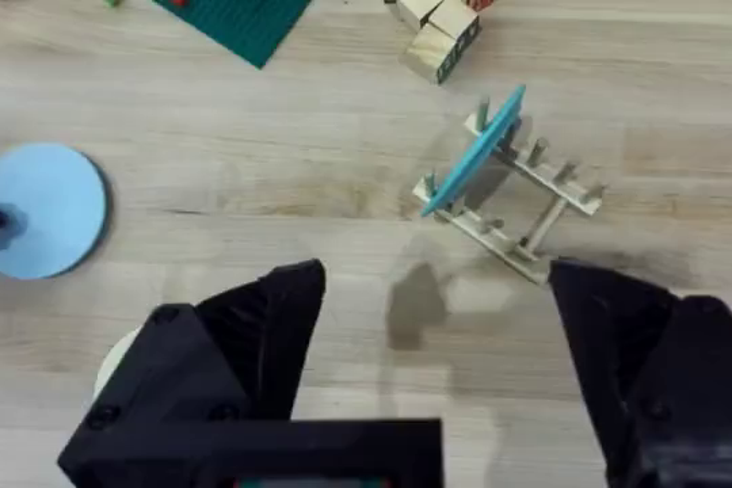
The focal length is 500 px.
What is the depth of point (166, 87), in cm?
43.2
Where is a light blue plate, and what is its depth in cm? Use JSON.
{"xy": [46, 210], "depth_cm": 41.8}
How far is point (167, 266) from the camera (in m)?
0.411
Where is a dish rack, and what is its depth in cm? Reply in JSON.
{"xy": [526, 204], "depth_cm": 40.8}
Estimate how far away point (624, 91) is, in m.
0.418
